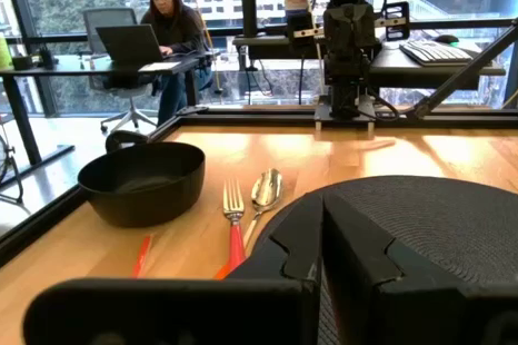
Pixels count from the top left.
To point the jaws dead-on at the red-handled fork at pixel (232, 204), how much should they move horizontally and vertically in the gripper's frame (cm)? 8 cm to the left, 18 cm down
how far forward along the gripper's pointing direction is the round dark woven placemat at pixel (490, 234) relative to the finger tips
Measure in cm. 24 cm
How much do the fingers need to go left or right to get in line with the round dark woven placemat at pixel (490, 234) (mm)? 221 mm to the right
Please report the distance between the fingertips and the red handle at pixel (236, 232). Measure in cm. 33 cm
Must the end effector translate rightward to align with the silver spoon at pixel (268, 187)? No
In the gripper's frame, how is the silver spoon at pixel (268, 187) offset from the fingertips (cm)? 3 cm to the left, 17 cm down, 35 cm forward
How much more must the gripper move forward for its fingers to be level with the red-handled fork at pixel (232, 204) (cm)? 33 cm
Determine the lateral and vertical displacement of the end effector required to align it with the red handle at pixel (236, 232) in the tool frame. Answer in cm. 7 cm to the left, 18 cm down
